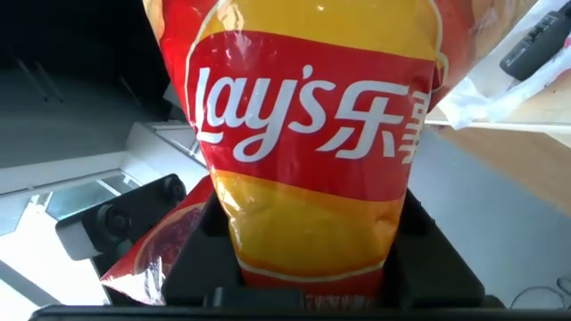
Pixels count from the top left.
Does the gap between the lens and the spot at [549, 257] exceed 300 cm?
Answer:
Nope
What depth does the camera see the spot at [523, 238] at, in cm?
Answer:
160.8 cm
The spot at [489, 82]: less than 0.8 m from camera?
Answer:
Yep
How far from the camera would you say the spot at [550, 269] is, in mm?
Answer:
1425 mm
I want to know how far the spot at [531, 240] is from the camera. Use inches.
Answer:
61.8 in
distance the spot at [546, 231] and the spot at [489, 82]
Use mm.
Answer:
1516 mm
